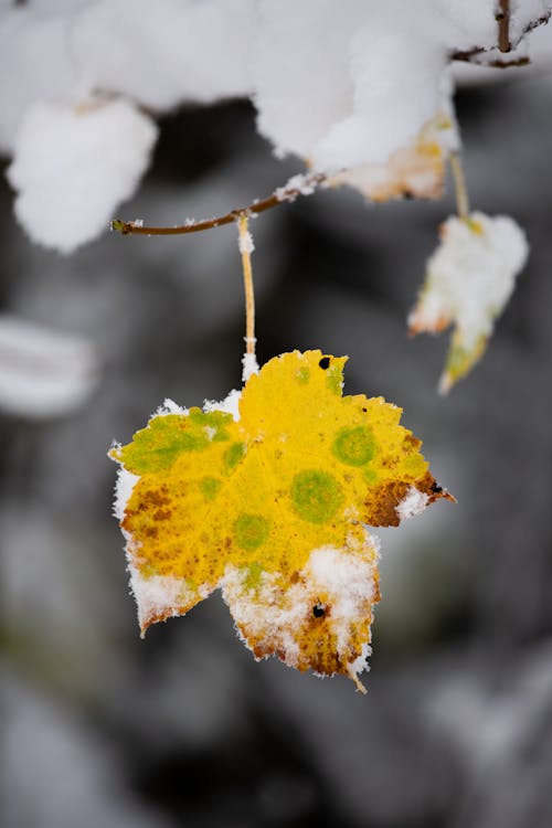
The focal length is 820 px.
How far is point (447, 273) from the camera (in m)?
0.173
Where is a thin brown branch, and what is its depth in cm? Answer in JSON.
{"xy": [233, 214], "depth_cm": 14.0}
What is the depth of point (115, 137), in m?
0.192
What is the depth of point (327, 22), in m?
0.159
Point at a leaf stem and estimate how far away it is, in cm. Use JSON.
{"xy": [247, 280], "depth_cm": 13.9}
